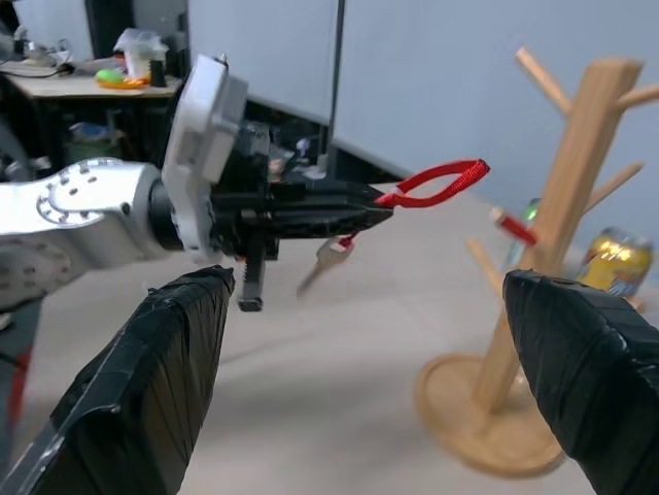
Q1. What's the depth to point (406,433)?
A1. 0.327 metres

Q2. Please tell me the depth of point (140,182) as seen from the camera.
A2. 0.231 metres

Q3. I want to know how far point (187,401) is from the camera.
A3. 0.075 metres

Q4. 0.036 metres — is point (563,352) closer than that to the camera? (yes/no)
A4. no

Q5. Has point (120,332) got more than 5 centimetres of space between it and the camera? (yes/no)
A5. yes

